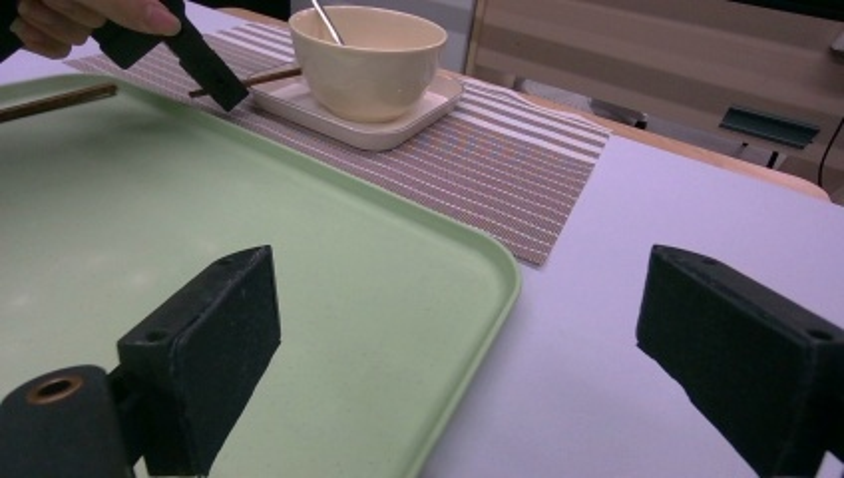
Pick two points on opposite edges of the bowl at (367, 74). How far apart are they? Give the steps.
Actual size ≈ 10.2 cm
Opposite edges: (299, 63), (436, 63)
Size in pixels = 436 - 299 = 137 px
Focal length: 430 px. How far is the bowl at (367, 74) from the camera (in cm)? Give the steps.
Distance = focal length · actual size / size in pixels = 430 · 10.2 / 137 = 32.0 cm
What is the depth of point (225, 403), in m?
0.071
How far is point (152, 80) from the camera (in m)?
0.372
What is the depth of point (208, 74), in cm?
29.9
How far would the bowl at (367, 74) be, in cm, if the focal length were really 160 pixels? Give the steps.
Distance = focal length · actual size / size in pixels = 160 · 10.2 / 137 = 11.9 cm
